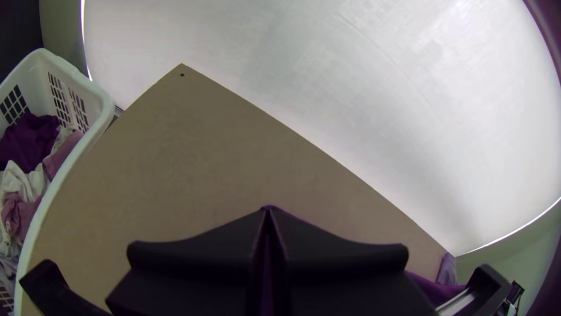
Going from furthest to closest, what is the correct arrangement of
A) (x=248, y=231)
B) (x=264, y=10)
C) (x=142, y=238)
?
(x=264, y=10) > (x=142, y=238) > (x=248, y=231)

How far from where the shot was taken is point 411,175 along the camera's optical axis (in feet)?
1.221

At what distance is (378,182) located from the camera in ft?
1.361

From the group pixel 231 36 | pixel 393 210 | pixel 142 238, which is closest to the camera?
pixel 142 238

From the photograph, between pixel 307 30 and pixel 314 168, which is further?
pixel 314 168

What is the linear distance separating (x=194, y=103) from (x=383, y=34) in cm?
29.7

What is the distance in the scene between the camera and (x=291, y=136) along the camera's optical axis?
346 mm

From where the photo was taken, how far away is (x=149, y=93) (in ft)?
0.853

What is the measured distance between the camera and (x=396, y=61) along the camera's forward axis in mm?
224

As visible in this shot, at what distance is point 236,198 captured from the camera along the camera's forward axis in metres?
0.253

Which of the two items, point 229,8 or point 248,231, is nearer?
point 248,231

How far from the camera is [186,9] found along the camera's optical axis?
0.813 ft

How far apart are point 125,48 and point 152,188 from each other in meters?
0.376

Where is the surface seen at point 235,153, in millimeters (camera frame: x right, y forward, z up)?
(-43, 282, 12)

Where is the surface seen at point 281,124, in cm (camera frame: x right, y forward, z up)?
(2.6, 34.6, 6.4)

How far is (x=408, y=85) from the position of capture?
243mm

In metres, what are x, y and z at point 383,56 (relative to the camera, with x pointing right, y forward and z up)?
(0.170, 0.228, 0.153)

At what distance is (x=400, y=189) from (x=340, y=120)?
249 mm

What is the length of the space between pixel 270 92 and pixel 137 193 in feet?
0.874

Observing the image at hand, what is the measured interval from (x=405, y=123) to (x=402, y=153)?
7.7 cm

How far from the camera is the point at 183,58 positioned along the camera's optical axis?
32.9cm

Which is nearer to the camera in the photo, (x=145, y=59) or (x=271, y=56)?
(x=271, y=56)

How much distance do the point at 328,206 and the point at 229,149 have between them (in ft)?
0.592
